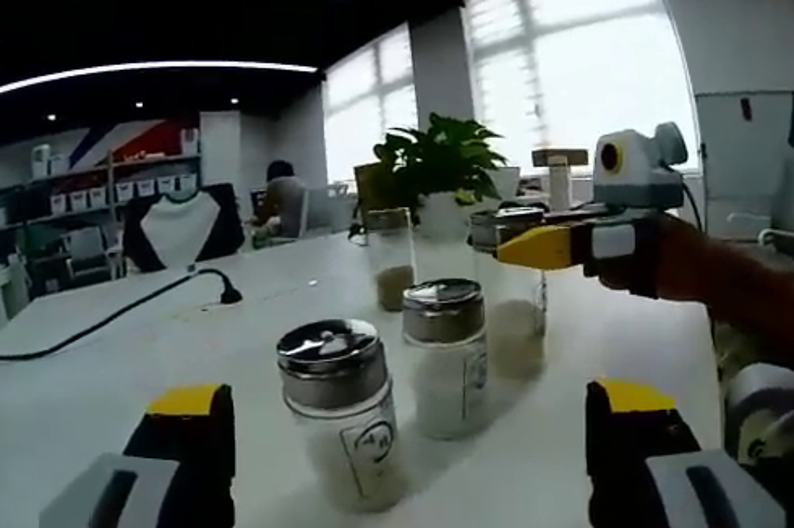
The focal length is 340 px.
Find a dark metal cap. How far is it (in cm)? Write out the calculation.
Pixel: (443, 310)
Endpoints: (404, 310), (483, 310)
Apparent span = 483 - 404 = 79 px
Actual span ≈ 4.1 cm
Distance = focal length * actual span / apparent span = 340 * 4.1 / 79 = 17.6 cm
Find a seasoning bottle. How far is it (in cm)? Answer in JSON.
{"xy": [334, 378], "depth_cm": 11.2}
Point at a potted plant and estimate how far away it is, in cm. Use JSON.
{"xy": [436, 169], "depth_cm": 95.9}
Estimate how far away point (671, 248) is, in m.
0.202
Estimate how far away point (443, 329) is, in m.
0.167
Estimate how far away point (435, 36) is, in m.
2.747
